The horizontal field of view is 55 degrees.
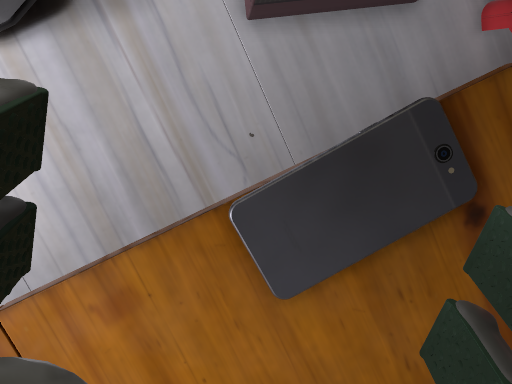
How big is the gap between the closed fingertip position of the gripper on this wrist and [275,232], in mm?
197

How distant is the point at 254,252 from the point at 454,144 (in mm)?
150

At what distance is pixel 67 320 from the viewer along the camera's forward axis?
1.092 ft

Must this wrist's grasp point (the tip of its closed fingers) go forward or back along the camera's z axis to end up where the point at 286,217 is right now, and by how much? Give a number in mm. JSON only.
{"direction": "forward", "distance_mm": 195}

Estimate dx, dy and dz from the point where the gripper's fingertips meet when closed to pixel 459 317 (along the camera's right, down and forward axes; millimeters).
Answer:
(54, 22, 1)

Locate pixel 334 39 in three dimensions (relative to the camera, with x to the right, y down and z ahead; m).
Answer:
(0.157, -0.305, 0.978)

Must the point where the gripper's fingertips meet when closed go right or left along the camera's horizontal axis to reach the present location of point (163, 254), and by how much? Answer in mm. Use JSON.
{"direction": "left", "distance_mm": 63}

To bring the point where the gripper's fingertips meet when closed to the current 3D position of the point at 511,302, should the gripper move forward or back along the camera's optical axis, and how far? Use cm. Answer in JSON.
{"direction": "back", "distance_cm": 1.8}

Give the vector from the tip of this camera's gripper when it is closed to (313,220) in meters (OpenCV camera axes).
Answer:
(0.038, 0.007, 0.196)

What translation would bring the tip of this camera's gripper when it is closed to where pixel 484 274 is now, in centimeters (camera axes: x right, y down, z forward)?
(5.7, 0.9, -0.6)

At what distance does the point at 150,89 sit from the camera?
3.183 feet

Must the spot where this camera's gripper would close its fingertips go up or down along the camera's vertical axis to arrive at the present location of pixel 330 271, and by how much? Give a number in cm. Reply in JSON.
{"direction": "down", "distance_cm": 4.2}

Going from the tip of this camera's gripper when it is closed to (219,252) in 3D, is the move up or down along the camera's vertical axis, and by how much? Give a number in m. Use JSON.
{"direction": "down", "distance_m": 0.029}

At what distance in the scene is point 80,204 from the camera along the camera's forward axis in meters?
1.000

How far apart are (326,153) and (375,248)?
74 mm

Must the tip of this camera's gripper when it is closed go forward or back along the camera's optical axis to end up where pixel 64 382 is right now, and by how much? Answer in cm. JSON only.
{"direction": "back", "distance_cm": 8.8}

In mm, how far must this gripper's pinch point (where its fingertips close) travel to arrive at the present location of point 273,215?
194

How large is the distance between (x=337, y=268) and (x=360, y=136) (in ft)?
0.296

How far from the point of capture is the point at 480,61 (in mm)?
1006

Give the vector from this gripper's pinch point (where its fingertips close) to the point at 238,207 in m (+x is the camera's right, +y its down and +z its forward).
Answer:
(-0.012, -0.002, 0.191)
